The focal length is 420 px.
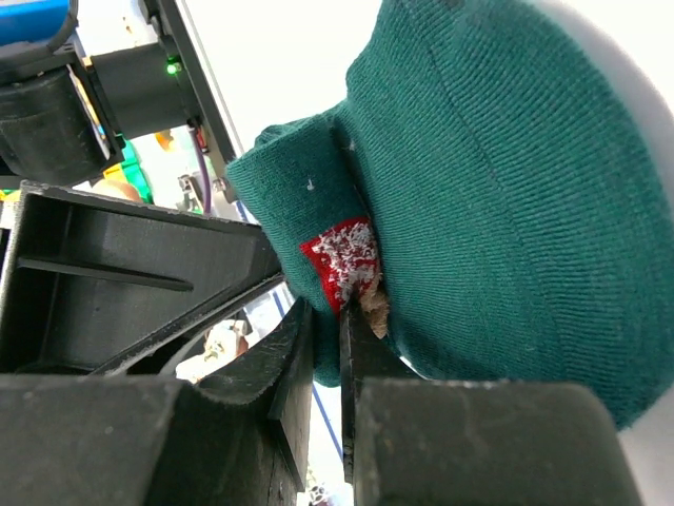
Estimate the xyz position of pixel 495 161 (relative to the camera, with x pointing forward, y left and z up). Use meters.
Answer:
(0.082, -0.030, 0.018)

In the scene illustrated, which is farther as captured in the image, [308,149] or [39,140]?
[39,140]

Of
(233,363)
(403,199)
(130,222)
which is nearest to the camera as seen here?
(233,363)

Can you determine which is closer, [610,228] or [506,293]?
[610,228]

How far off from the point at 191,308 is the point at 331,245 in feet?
0.168

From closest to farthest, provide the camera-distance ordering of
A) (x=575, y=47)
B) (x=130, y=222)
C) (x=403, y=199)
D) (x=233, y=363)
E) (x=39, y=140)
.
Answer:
(x=575, y=47), (x=233, y=363), (x=403, y=199), (x=130, y=222), (x=39, y=140)

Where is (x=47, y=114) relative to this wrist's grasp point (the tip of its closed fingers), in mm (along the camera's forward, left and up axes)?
(113, 185, 106)

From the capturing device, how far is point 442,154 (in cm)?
9.4

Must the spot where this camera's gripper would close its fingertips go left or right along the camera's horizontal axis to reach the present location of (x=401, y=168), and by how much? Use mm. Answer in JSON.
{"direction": "right", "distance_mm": 20}

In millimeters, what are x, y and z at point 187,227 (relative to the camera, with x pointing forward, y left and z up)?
(132, 51, 8)

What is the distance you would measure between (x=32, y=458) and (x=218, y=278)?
4.17 inches

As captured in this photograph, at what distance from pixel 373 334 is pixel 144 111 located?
0.940 feet

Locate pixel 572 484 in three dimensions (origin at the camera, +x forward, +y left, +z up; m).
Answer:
(0.029, -0.016, -0.016)

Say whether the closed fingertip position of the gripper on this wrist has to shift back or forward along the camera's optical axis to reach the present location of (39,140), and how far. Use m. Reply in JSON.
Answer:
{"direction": "forward", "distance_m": 0.118}

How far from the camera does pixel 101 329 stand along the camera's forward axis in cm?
13.6

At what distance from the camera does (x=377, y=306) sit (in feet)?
0.443

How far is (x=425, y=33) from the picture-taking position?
84 millimetres

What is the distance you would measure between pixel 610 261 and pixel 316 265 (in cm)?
7.8

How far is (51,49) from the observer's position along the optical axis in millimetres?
270

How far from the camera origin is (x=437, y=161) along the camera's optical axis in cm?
9.6

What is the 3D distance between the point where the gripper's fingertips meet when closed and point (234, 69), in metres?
0.152

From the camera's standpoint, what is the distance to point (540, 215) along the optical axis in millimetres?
77

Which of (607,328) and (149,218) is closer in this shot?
(607,328)

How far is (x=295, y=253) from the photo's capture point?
12.5 centimetres

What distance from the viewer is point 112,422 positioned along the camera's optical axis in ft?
0.105

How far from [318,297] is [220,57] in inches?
7.26
